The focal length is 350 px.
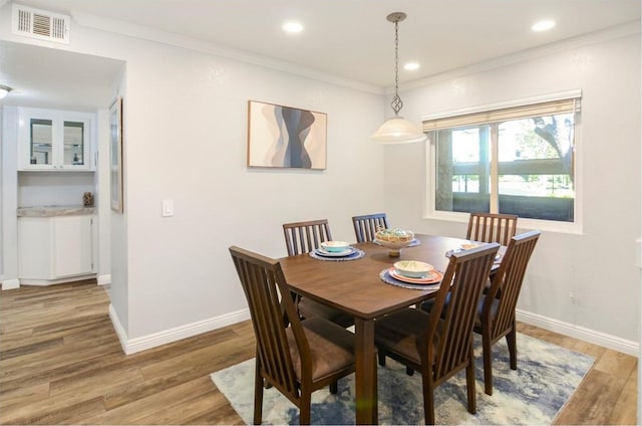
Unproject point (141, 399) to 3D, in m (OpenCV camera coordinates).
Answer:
(-1.06, 1.10, 2.08)

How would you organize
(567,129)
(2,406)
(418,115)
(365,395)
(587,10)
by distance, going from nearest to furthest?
(365,395)
(2,406)
(587,10)
(567,129)
(418,115)

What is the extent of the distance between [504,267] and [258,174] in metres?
2.20

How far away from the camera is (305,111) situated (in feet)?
11.7

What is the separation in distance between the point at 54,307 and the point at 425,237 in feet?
12.4

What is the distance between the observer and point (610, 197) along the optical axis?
270 centimetres

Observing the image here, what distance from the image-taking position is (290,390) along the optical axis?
1.61m

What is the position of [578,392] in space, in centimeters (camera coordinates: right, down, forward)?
(157, 109, 214)

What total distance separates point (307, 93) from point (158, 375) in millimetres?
2800

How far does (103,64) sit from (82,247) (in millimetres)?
2808

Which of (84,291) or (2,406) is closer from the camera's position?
(2,406)

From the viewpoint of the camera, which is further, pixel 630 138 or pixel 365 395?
pixel 630 138

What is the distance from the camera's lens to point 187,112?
2838 mm

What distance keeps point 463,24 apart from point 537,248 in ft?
6.55

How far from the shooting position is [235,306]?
325cm

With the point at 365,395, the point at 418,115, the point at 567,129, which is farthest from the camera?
the point at 418,115

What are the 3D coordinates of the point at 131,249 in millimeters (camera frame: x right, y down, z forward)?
(-1430, 277, 2652)

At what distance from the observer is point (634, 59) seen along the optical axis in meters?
2.55

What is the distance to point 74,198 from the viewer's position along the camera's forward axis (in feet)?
16.4

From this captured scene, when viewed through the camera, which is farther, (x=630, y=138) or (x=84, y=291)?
(x=84, y=291)

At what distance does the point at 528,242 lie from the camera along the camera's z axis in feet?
6.73

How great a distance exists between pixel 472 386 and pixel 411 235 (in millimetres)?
963

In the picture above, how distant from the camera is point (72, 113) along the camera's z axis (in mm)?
4527
